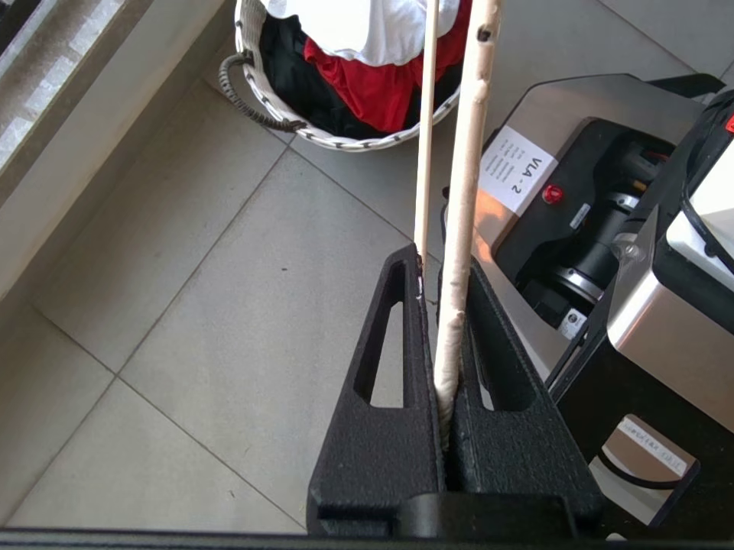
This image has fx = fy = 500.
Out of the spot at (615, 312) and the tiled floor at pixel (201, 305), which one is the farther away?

the tiled floor at pixel (201, 305)

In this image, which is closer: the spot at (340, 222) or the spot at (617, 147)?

the spot at (617, 147)

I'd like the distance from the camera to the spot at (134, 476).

about 105.6 centimetres

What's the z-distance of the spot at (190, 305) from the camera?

about 103.7 centimetres

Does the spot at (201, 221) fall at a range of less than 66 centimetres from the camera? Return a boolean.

false

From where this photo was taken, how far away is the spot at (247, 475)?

about 104.1 centimetres

